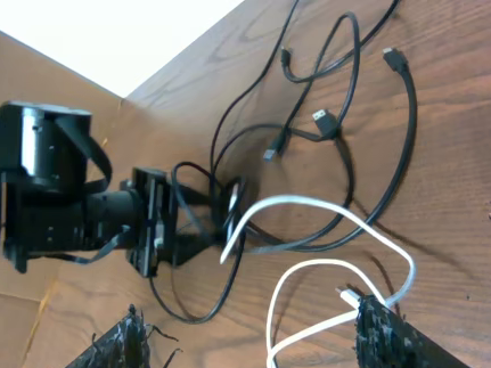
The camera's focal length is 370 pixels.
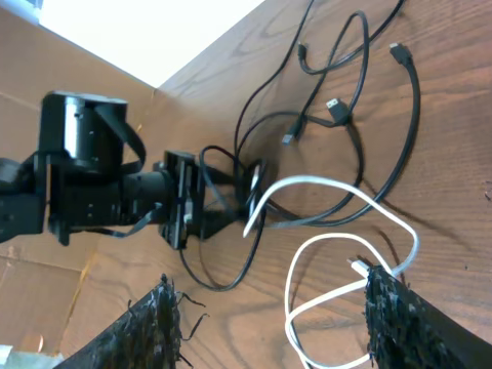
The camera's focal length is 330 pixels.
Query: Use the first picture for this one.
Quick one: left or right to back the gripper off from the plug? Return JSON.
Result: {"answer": "left"}
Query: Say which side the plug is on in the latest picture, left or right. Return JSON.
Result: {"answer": "right"}
